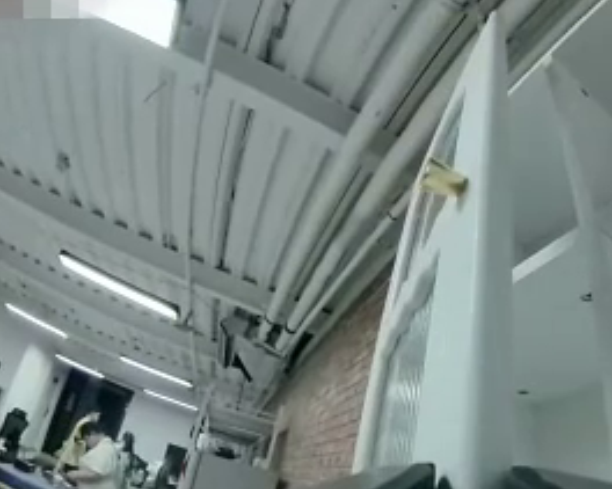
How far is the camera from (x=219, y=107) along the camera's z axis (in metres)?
1.944

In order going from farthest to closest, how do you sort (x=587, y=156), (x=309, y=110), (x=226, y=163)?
(x=226, y=163)
(x=309, y=110)
(x=587, y=156)

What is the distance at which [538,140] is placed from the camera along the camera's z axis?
16.66 inches

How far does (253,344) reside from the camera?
3307 mm

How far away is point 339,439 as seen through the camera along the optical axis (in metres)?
1.391

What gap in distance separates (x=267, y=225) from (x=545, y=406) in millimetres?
2284

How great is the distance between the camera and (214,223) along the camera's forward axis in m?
2.684

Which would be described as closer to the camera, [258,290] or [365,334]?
[365,334]

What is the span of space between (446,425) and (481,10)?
1.141 metres

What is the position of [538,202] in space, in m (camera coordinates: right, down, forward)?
(0.366, -0.083, 0.490)

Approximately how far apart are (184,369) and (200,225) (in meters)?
2.711

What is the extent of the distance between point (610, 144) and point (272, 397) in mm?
4049

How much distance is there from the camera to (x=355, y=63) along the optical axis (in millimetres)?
1508

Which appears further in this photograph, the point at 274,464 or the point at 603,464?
the point at 274,464

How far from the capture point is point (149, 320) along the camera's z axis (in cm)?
411.9

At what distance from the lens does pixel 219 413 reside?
9.688 ft

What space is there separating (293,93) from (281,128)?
0.322 metres

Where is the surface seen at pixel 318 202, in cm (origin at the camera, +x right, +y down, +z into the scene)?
(5.3, -18.4, 163.6)

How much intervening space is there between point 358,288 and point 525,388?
1.837 metres

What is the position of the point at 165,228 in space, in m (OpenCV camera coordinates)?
(-1.108, -0.140, 3.018)

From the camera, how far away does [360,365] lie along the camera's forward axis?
1.526m

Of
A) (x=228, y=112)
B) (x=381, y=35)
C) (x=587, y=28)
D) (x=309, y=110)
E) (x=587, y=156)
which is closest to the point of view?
(x=587, y=156)

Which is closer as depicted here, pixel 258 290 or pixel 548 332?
pixel 548 332
